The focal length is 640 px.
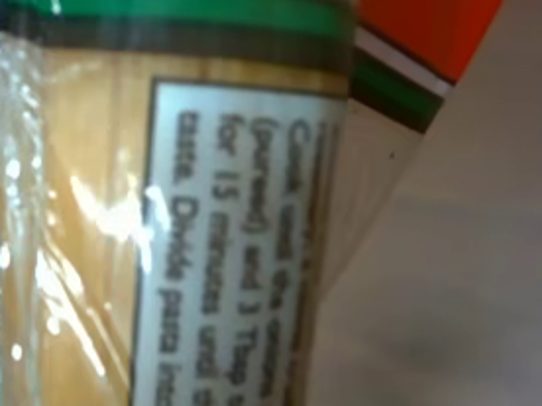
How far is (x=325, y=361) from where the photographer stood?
400 millimetres

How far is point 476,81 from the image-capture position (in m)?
0.45

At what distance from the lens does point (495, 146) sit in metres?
0.43

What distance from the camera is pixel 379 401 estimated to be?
38.5 cm

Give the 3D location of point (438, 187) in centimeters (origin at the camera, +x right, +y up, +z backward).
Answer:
(10.3, 1.0, -42.7)

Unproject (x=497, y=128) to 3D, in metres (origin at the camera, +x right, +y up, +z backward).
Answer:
(0.139, 0.047, -0.434)

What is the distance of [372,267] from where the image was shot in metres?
0.42

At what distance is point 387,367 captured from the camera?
0.39 metres

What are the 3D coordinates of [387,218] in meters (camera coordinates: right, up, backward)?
(0.072, -0.010, -0.426)

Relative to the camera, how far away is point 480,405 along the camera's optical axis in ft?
1.23

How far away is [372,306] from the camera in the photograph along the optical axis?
1.335 feet

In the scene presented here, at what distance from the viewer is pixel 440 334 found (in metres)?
0.39
